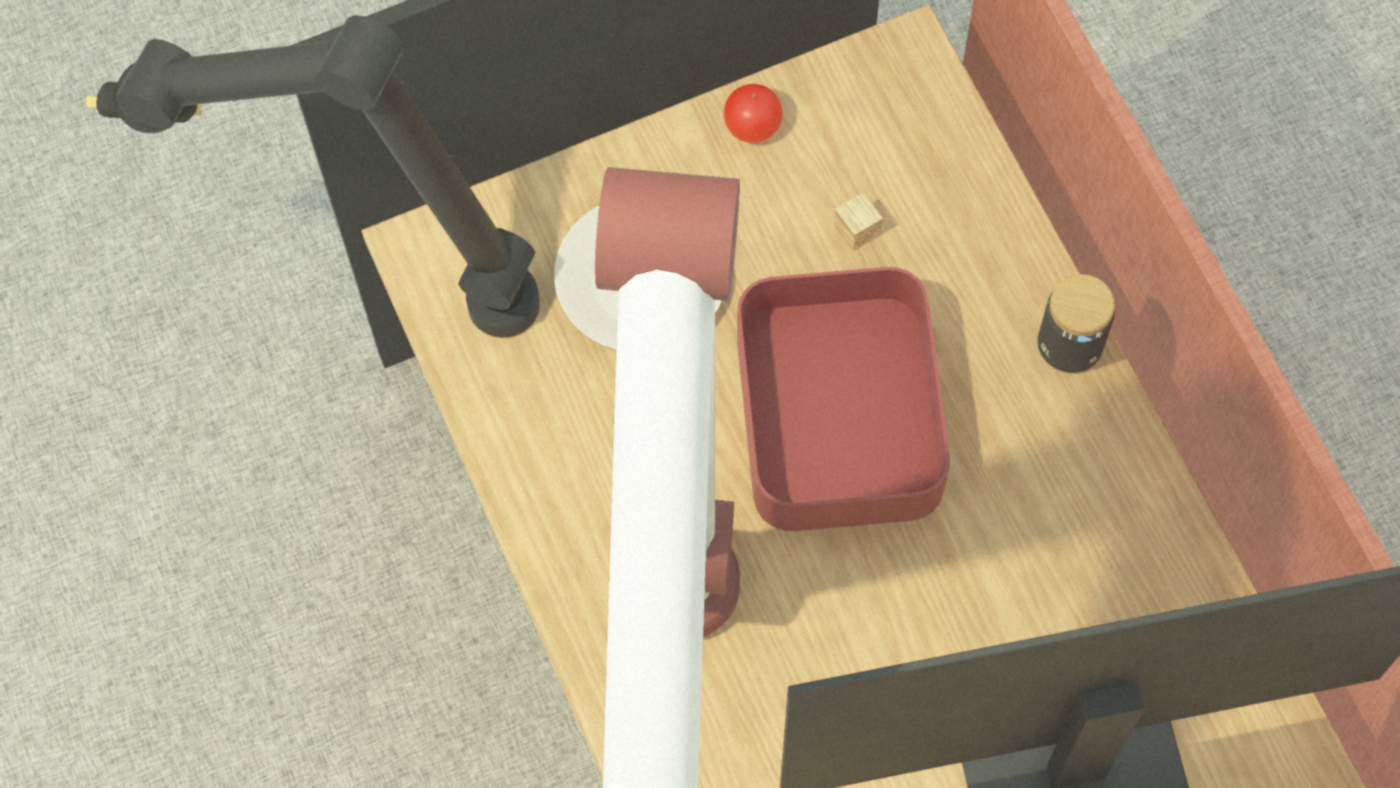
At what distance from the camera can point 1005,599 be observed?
8.807ft

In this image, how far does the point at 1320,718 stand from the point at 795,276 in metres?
0.72

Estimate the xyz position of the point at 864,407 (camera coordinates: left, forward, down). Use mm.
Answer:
(-178, 2765, 15)

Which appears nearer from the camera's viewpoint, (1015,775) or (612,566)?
(612,566)

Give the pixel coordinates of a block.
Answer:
[858,221]

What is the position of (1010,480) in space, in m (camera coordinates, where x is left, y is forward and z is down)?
(-0.332, 2.735, 0.093)

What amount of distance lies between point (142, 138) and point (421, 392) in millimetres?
574

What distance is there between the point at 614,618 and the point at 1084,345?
0.93 m

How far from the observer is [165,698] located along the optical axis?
334.4 centimetres

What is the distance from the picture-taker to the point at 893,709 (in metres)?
2.28

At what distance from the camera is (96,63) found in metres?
3.71

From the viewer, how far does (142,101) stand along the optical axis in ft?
8.16

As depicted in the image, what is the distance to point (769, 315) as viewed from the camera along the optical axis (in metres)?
2.81

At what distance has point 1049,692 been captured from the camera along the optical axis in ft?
7.66

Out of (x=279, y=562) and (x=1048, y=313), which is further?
(x=279, y=562)

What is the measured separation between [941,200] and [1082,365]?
256mm

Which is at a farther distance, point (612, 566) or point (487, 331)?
point (487, 331)

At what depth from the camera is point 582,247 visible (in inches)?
111.41

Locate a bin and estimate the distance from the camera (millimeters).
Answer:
(841,399), 2769 millimeters
